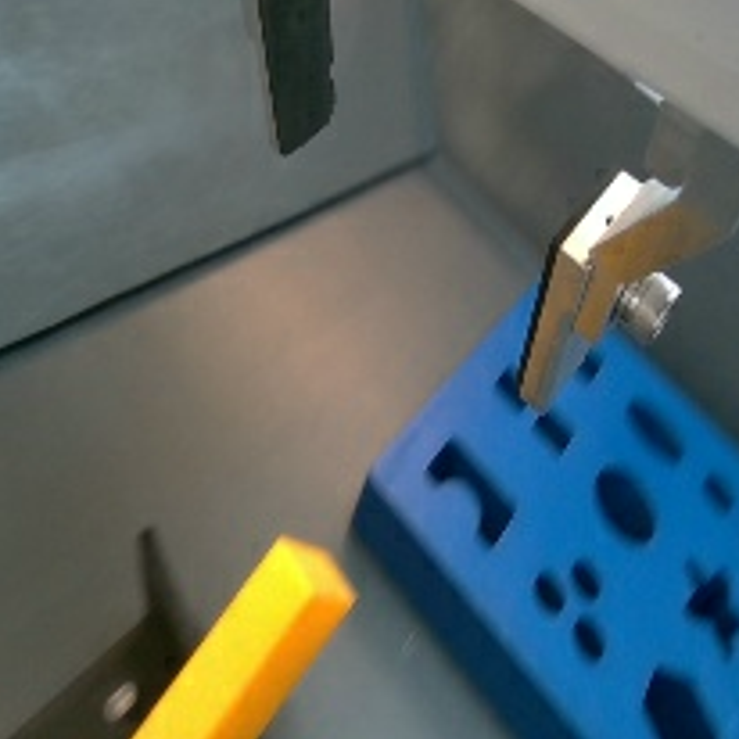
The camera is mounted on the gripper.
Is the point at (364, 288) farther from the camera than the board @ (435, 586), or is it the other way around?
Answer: The point at (364, 288), it's more distant.
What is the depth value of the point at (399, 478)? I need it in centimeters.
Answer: Looks like 32.3 cm.
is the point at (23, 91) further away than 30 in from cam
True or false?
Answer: false
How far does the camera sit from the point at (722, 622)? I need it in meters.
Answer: About 0.343 m.
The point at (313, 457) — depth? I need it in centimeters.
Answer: It's 37.6 cm away.
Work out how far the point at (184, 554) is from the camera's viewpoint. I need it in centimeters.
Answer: Maybe 32.4 cm.
